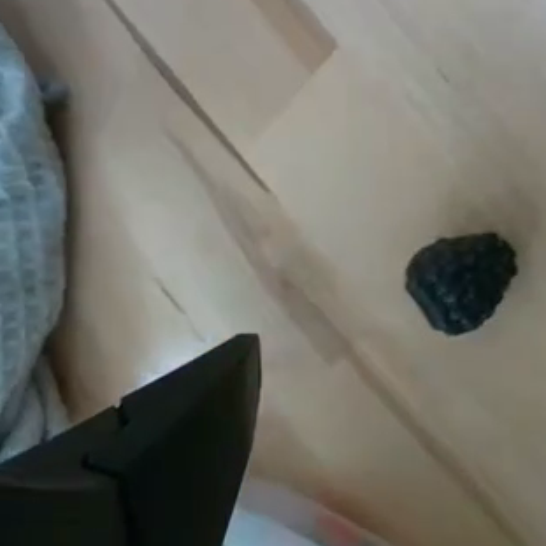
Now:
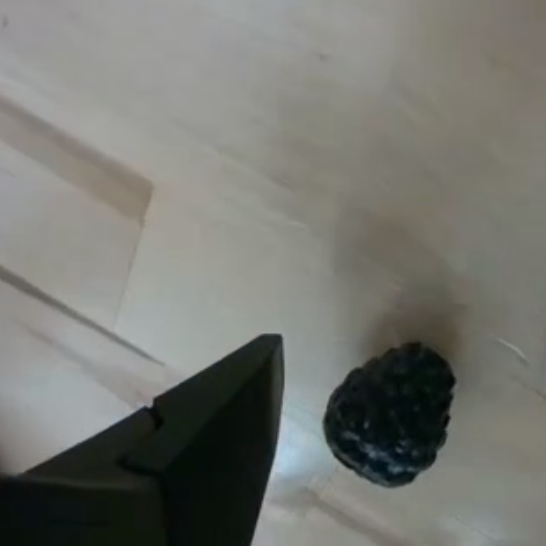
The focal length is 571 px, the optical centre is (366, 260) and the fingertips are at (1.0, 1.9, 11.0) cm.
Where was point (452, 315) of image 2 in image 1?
[528, 227]
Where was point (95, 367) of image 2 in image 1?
[210, 180]
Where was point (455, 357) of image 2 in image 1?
[522, 255]
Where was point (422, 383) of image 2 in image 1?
[494, 263]
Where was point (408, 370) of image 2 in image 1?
[486, 250]
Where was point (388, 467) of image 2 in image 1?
[450, 313]
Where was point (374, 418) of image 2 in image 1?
[451, 274]
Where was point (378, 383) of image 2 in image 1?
[461, 251]
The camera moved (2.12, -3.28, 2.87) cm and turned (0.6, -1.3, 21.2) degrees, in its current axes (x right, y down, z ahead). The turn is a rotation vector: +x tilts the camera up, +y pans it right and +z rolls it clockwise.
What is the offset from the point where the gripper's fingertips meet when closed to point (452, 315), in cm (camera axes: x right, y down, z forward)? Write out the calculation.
Match in image 1: (528, 227)
Lens distortion: small
Without the rotation = (528, 227) rotated by (-0.6, 1.3, -21.2) degrees = (520, 174)
Shift in y = 174 - 315 = -141 px
Pixels from centre = 174 - 260 = -86 px
Depth = (focal length * move down - pixels from centre * move ahead) / shift = (571 * (-3.28) - (-86) * 2.87) / (-141) = (-1872.88 - (-246.82)) / (-141) = -1626.06 / (-141) = 11.5 cm
Right of the camera = (x - centre x) * depth / focal length = (452 - 366) * 11.5 / 571 = 1.7 cm
Down from the camera = (y - centre y) * depth / focal length = (315 - 260) * 11.5 / 571 = 1.1 cm
Offset = (right, down, depth) - fingertips = (1.7, 1.1, 11.5) - (1.0, 1.9, 11.0) = (0.7, -0.8, 0.5) cm
Between the fingers? maybe
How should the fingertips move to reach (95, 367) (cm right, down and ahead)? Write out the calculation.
Match in image 1: (210, 180)
Lens distortion: small
Without the rotation = (210, 180) rotated by (-0.6, 1.3, -21.2) degrees = (207, 245)
Shift in y = 245 - 367 = -122 px
Pixels from centre = 245 - 260 = -15 px
Depth = (focal length * move down - pixels from centre * move ahead) / shift = (571 * (-3.28) - (-15) * 2.87) / (-122) = (-1872.88 - (-43.05)) / (-122) = -1829.83 / (-122) = 15.0 cm
Right of the camera = (x - centre x) * depth / focal length = (95 - 366) * 15.0 / 571 = -7.1 cm
Down from the camera = (y - centre y) * depth / focal length = (367 - 260) * 15.0 / 571 = 2.8 cm
Offset = (right, down, depth) - fingertips = (-7.1, 2.8, 15.0) - (1.0, 1.9, 11.0) = (-8.1, 0.9, 4.0) cm
Between the fingers? no
